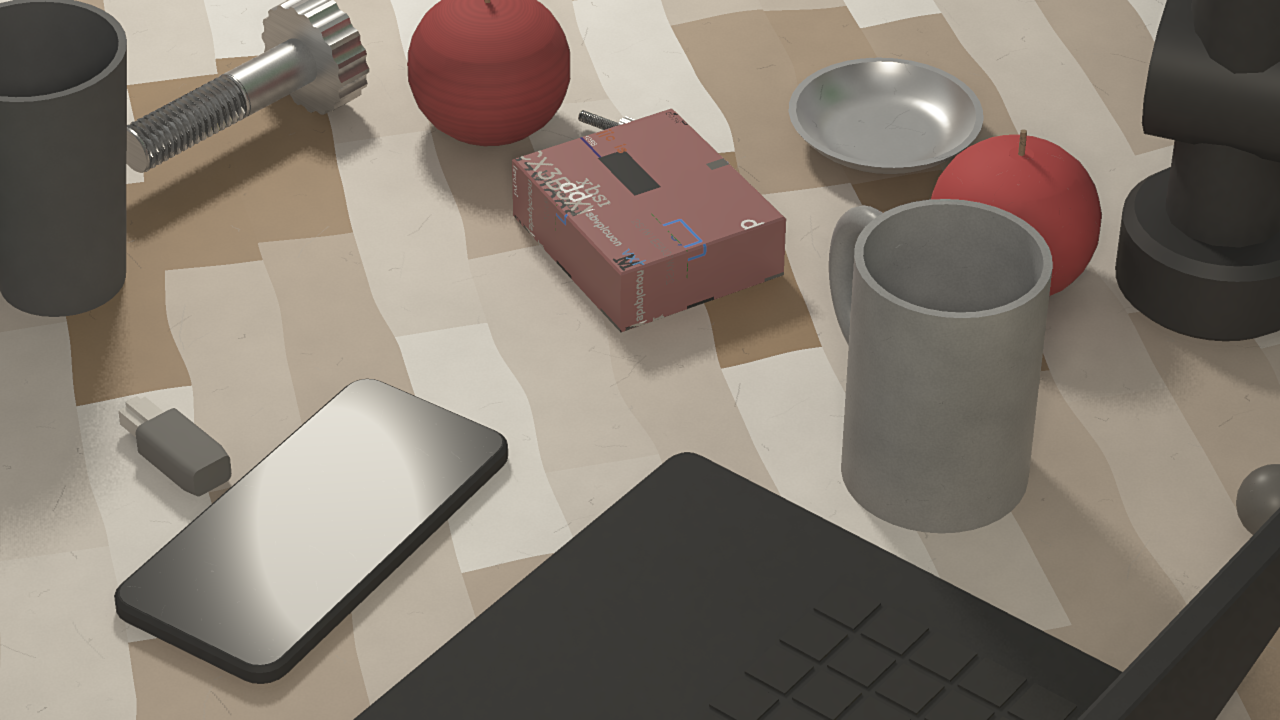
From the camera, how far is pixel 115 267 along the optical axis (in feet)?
3.828

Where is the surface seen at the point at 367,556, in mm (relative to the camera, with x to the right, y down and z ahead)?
(-92, 66, 1051)

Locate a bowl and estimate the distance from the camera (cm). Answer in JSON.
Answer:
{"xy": [885, 114], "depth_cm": 126.6}

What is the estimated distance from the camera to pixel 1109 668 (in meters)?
1.006

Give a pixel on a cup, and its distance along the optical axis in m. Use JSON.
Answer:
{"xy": [62, 156], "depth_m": 1.113}

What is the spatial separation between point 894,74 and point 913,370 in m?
0.272

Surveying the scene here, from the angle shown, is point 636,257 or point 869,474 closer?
point 869,474

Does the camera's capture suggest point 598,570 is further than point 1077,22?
No

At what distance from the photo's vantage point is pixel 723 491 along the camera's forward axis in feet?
3.518

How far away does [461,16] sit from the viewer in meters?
1.220

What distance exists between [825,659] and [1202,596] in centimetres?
25.7

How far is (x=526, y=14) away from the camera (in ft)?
4.016

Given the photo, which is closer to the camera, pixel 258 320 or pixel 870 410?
pixel 870 410

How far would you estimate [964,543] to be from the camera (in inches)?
42.14

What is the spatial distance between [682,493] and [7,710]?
23.8cm

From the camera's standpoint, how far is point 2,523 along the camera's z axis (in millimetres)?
1075

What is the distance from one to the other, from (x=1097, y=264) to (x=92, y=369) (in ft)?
1.255

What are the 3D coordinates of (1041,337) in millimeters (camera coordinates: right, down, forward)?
(135, -8, 1046)

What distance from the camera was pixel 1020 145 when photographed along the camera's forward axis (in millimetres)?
1145
